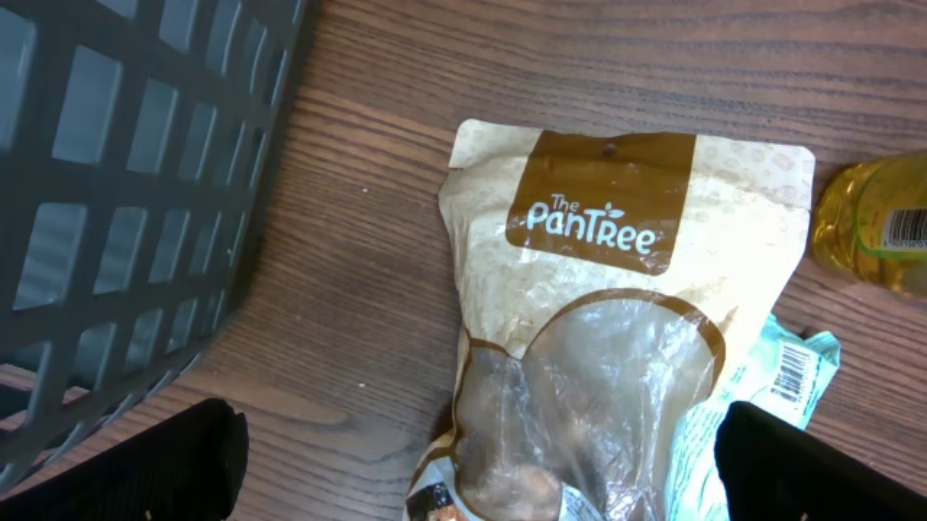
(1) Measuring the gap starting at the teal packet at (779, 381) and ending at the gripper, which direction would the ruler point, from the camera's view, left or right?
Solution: left
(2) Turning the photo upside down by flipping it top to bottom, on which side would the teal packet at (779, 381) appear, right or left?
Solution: right
